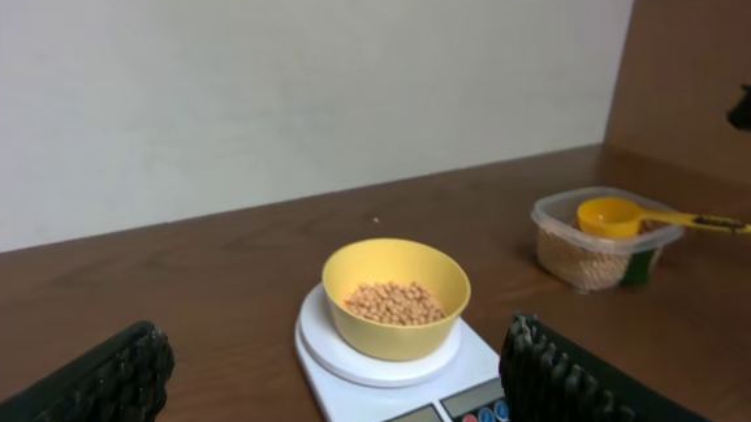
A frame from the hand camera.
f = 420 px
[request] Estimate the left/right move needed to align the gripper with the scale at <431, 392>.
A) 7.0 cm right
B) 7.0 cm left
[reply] A
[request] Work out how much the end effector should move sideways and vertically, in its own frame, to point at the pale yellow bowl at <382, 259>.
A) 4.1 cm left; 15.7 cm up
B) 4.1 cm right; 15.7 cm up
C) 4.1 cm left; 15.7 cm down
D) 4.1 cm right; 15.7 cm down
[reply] D
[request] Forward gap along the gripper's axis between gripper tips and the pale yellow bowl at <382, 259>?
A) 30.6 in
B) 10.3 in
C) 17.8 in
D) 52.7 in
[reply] B
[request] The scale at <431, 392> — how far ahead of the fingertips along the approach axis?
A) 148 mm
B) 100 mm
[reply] A
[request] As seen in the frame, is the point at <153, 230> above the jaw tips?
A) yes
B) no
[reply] A
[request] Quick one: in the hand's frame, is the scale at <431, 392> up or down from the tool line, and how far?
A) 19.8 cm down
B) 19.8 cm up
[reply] A
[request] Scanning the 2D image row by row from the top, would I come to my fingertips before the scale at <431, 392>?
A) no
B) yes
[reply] B
